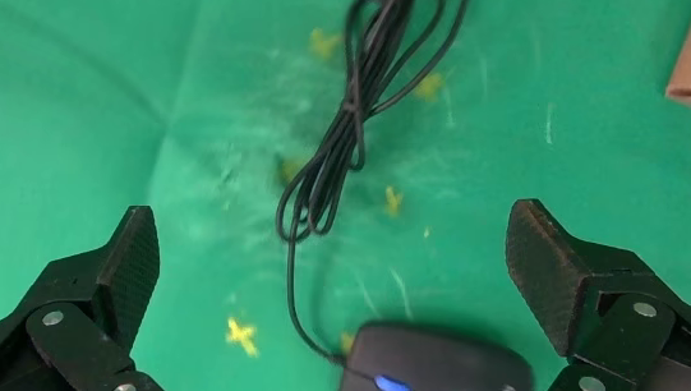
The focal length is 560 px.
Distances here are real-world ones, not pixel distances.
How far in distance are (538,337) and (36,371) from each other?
0.970 feet

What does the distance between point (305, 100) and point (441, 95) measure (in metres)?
0.068

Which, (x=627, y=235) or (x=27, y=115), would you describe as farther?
(x=627, y=235)

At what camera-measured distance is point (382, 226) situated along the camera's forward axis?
29.1cm

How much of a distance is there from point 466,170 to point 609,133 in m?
0.083

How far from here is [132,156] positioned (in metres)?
0.249

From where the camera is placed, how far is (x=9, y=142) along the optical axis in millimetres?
233

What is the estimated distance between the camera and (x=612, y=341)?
95mm

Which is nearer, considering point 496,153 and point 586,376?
point 586,376

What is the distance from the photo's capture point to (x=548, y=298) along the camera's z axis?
132 millimetres

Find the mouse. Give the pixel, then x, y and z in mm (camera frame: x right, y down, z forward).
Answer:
(436,385), at (48, 102, 305)

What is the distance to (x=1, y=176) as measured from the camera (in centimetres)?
23.5

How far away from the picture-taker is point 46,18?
22.6 centimetres

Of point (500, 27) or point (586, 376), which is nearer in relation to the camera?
point (586, 376)

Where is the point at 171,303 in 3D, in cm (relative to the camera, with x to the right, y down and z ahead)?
(-8.7, 5.4, 27.1)

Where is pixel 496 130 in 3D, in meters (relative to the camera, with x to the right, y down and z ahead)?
(0.077, -0.033, 0.294)

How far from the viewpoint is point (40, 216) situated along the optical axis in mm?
244

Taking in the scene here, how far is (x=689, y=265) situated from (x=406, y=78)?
8.29 inches
